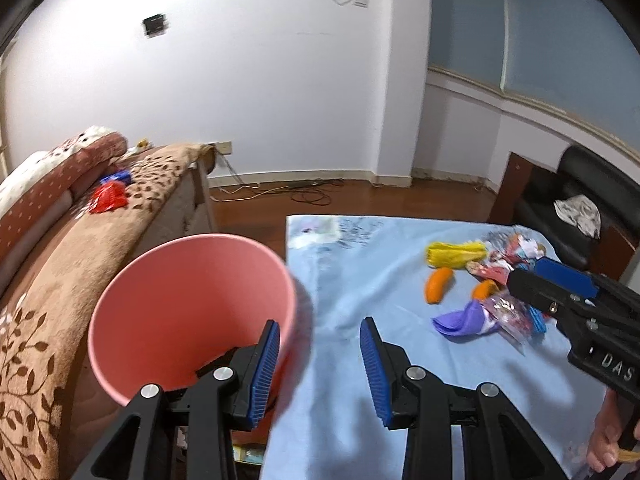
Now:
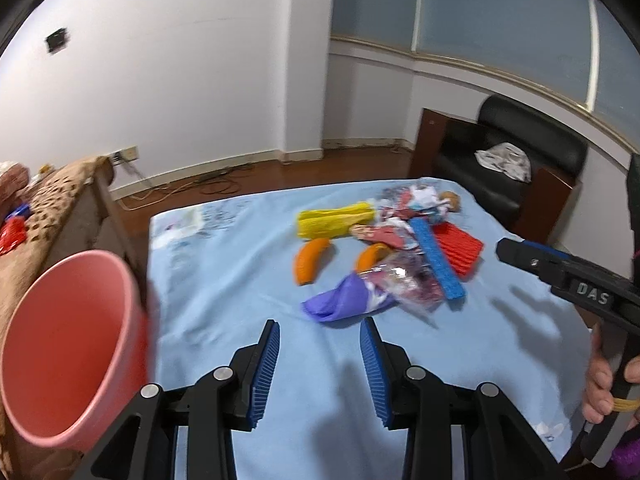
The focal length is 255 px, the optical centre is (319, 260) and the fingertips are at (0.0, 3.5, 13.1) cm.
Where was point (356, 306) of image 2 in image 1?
[475, 326]
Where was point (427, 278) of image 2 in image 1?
[524, 313]
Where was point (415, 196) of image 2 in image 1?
[521, 245]
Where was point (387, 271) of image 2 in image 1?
[500, 303]
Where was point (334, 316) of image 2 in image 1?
[460, 331]
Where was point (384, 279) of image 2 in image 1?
[496, 309]
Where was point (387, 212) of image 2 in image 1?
[496, 255]
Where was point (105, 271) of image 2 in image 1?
[254, 257]
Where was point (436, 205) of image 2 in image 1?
[536, 256]
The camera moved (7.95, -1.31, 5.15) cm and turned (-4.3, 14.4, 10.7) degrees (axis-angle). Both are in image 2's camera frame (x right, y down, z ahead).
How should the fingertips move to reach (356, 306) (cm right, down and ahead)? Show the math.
In image 1: (475, 326)
Lens distortion: too large to triangulate
Depth ≈ 20.9 cm
Right of the camera = (x - centre x) · depth / focal length = (356 - 319) · 20.9 / 255 = 3.0 cm
Down from the camera = (y - centre y) · depth / focal length = (306 - 260) · 20.9 / 255 = 3.8 cm
Offset = (right, down, depth) - fingertips = (3.0, 3.8, 20.9) - (0.0, 3.5, 13.1) = (3.0, 0.3, 7.8) cm
Between the fingers? no
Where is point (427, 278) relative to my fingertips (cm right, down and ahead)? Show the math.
In image 1: (524, 313)
Lens distortion: too large to triangulate
Depth ≈ 22.4 cm
Right of the camera ≈ 10.1 cm
Down from the camera ≈ 1.7 cm
Offset = (right, down, depth) - fingertips = (10.1, 1.7, 22.4) - (0.0, 3.5, 13.1) = (10.1, -1.8, 9.3) cm
Between the fingers? no
